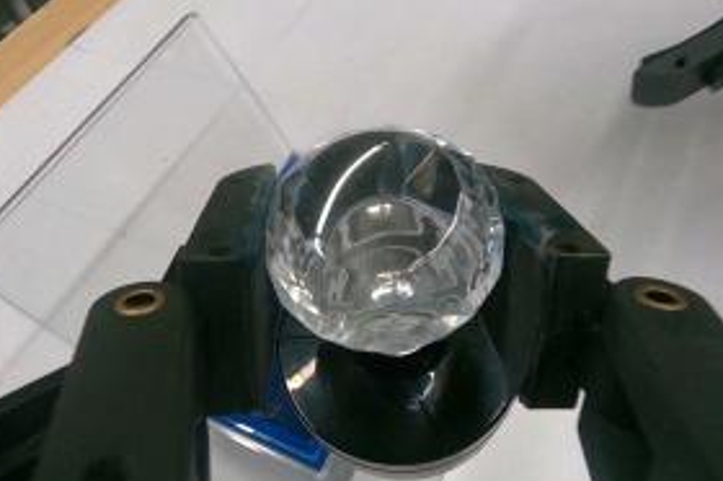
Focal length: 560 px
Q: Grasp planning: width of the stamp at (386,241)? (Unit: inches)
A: 1.3
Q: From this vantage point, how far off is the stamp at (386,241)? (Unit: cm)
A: 10.0
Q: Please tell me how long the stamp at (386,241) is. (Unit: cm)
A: 6.4
